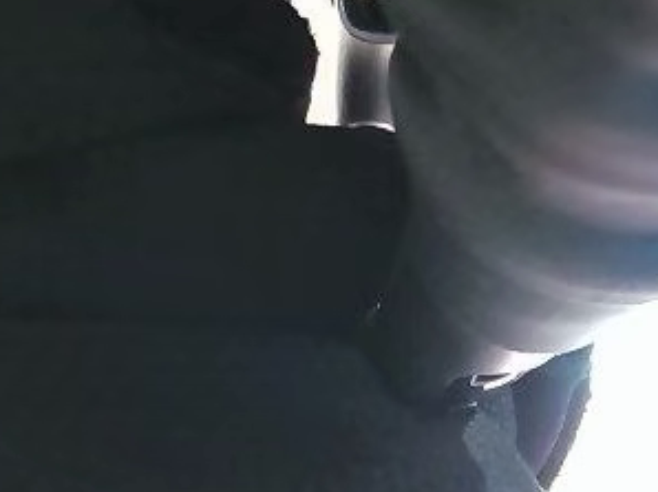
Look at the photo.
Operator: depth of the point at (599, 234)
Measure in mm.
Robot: ~64 mm.
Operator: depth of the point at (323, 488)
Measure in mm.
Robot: ~67 mm.
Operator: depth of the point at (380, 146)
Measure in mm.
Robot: ~88 mm.
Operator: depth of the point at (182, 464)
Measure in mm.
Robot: ~62 mm.
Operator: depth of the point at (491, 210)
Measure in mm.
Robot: ~66 mm.
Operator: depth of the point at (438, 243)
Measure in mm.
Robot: ~73 mm.
